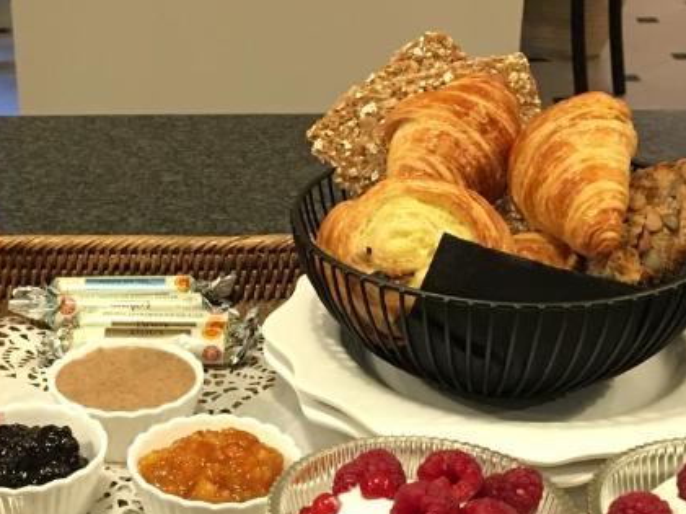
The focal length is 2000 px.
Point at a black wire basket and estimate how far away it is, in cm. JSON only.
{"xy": [499, 327], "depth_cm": 83.4}
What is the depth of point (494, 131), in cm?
94.9
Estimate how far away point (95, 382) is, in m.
0.958
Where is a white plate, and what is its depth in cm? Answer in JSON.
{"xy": [538, 429], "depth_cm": 85.5}
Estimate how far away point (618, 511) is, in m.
0.747
